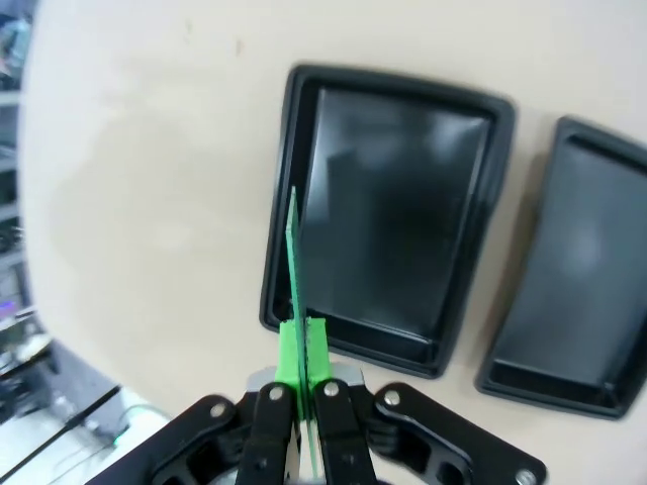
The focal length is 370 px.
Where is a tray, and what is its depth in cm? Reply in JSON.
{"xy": [394, 161], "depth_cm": 23.3}
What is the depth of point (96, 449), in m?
2.217
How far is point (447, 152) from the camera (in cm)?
22.0
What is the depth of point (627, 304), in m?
0.200
